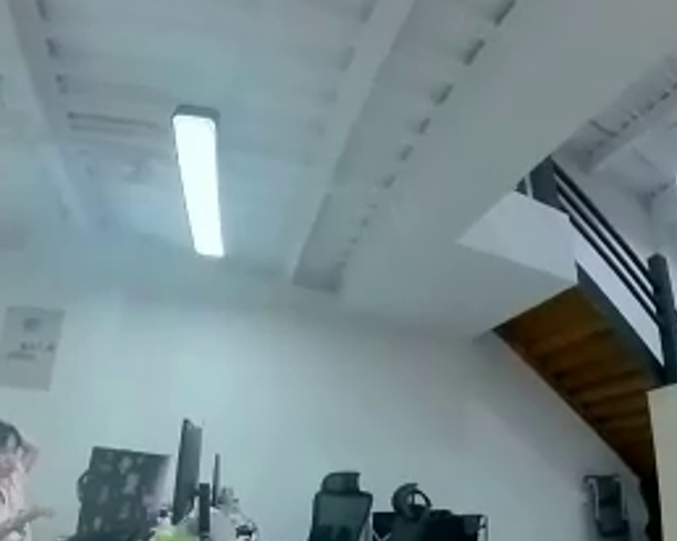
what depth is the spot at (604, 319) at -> The depth is 333.6 cm.
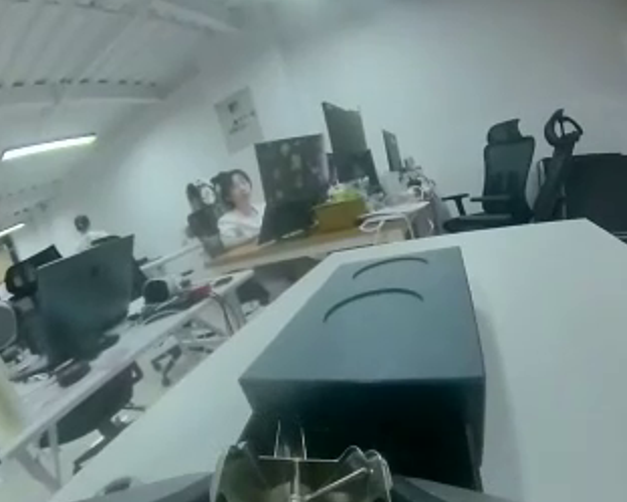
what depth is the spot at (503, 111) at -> The depth is 279.8 cm.
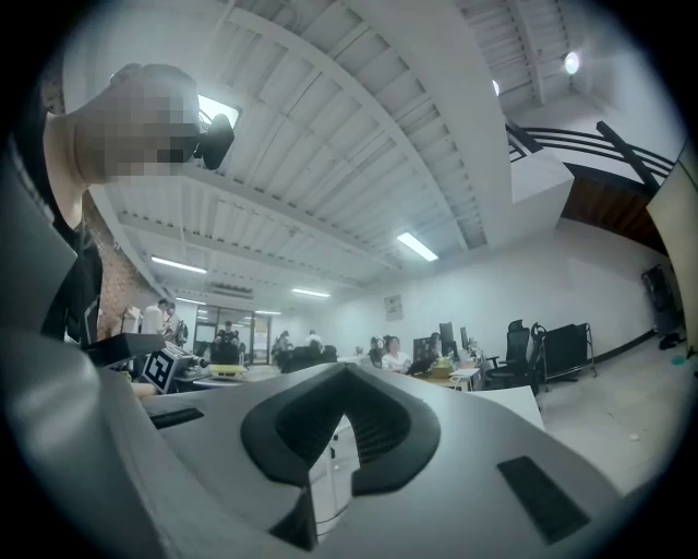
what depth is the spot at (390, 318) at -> The depth is 438.3 cm.
